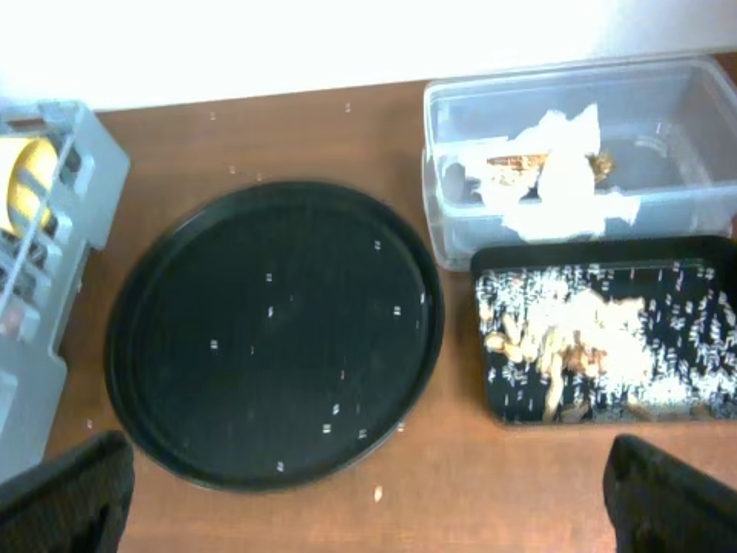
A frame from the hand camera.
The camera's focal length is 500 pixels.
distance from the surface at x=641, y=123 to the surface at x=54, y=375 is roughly 74.4 centimetres
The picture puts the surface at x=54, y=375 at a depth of 51.9 centimetres.
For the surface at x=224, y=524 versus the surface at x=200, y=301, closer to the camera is the surface at x=224, y=524.
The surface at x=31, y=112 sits 63.0 centimetres from the camera.
